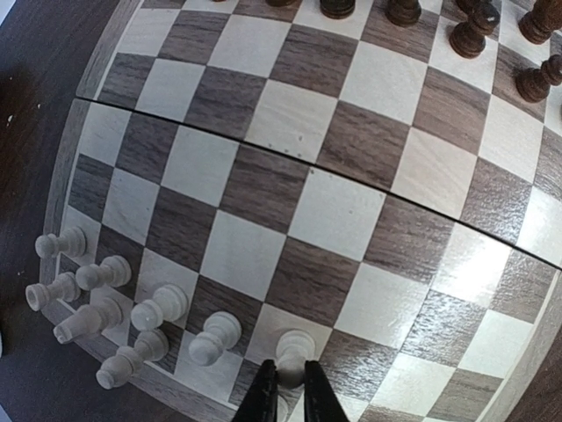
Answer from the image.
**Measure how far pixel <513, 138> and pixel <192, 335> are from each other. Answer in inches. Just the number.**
7

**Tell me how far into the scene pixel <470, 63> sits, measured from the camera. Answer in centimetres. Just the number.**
10

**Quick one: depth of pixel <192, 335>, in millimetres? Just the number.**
125

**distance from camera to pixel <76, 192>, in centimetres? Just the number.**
13

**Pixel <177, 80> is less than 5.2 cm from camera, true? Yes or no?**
No

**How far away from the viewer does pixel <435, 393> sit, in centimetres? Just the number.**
11

